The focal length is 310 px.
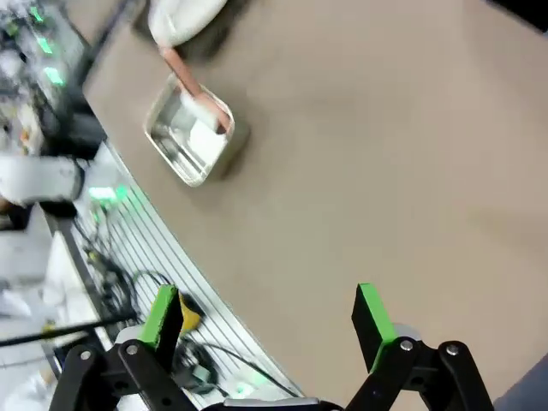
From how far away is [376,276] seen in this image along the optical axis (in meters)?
0.356

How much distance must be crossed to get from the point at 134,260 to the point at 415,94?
804 millimetres

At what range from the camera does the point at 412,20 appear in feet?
1.095

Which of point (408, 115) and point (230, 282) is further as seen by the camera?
point (230, 282)

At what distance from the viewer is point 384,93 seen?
356 mm

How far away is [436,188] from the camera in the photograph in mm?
324

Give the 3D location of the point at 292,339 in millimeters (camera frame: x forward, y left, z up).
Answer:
(409, -24, -181)

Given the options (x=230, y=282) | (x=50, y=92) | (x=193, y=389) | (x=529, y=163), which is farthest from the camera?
(x=50, y=92)

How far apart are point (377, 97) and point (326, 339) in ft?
1.049

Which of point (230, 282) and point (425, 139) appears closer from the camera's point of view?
point (425, 139)

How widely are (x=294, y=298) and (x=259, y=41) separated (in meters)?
0.399

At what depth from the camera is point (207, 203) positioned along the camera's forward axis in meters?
0.492

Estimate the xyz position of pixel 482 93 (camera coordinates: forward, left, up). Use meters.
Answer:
(0.293, -0.245, 0.137)

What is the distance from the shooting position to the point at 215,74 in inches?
19.70

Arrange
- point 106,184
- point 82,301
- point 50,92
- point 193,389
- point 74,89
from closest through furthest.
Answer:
point 193,389, point 106,184, point 82,301, point 50,92, point 74,89

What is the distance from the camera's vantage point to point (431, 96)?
326 millimetres

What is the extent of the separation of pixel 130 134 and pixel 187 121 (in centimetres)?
18.6

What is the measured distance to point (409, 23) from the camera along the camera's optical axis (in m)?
0.336

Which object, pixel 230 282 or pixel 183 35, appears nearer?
pixel 230 282

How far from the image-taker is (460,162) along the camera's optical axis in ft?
1.014

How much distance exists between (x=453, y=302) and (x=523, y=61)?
309mm

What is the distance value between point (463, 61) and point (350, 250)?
28.0 cm

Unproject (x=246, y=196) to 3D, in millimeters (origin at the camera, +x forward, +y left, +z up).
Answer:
(454, 42, 19)
